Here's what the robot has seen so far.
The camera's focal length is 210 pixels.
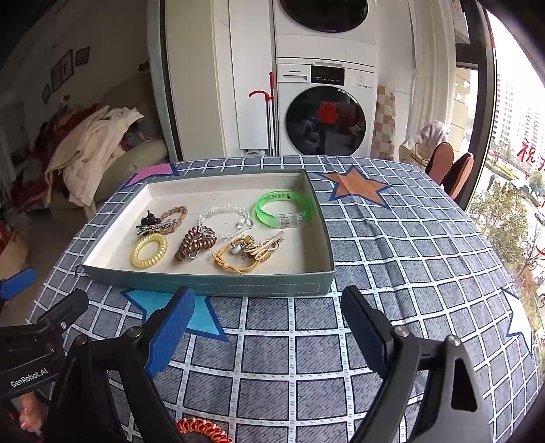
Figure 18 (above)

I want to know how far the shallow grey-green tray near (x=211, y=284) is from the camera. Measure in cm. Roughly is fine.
It's roughly 18 centimetres from the lens.
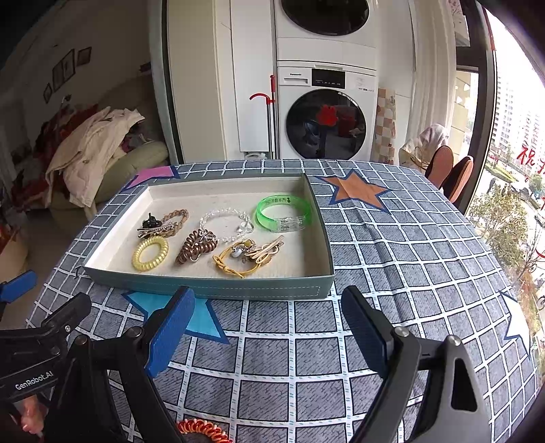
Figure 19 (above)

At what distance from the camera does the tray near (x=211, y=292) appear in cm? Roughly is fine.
It's about 19 centimetres away.
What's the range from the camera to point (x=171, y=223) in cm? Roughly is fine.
Depth: 28 centimetres.
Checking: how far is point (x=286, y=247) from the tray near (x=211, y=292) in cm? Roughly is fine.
Looks like 10 centimetres.
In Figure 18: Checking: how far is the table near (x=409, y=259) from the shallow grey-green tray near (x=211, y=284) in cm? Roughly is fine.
Best guess: 22 centimetres.
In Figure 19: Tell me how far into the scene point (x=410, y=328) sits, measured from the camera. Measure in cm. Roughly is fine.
About 15 centimetres from the camera.
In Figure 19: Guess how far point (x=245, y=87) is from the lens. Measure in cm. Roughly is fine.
Estimated at 104 centimetres.
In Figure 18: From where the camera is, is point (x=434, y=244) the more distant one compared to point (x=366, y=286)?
Yep
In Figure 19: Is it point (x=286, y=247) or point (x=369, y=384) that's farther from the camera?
The farther one is point (x=286, y=247).
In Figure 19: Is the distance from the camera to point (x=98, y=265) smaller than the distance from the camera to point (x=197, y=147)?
Yep
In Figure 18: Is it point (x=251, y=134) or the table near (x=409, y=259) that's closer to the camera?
The nearer one is the table near (x=409, y=259).
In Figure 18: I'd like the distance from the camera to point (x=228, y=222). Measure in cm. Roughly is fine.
Close to 28 centimetres.
